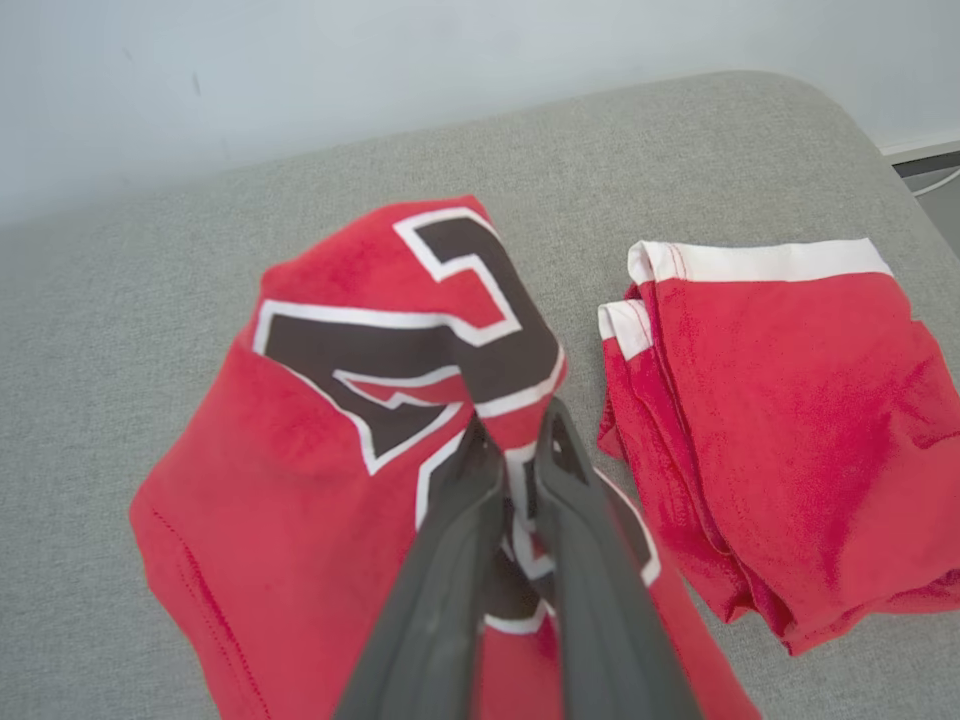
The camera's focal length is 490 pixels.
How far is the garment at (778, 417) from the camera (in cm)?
18.0
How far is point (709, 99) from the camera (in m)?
0.354
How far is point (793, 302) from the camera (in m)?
0.217
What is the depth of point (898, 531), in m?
0.171
